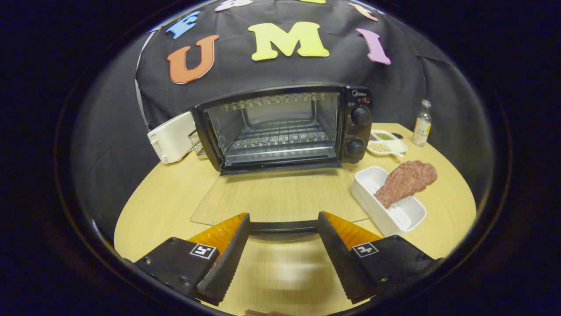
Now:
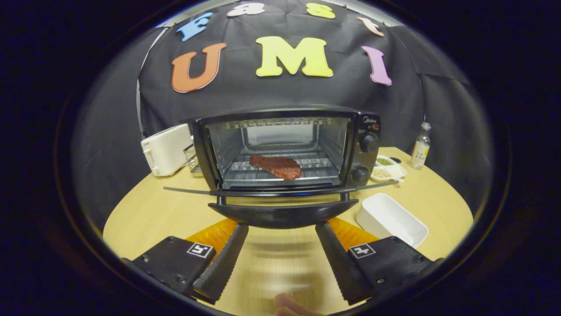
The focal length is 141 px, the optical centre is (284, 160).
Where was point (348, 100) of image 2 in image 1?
[346, 78]
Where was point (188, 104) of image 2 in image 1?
[188, 94]
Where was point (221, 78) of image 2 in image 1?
[218, 66]
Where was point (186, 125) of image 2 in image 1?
[188, 113]
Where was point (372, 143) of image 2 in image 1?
[363, 115]
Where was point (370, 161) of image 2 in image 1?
[364, 134]
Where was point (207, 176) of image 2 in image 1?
[210, 157]
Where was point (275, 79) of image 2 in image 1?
[271, 62]
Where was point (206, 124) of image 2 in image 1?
[205, 108]
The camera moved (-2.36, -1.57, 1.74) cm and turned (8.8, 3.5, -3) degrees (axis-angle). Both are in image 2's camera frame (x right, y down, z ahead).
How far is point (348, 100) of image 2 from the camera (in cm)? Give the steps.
Match in image 1: (346, 78)
Lens distortion: too large to triangulate
Depth ≈ 56.0 cm
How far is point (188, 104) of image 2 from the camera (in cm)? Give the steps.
Match in image 1: (188, 94)
Lens distortion: too large to triangulate
Depth ≈ 49.7 cm
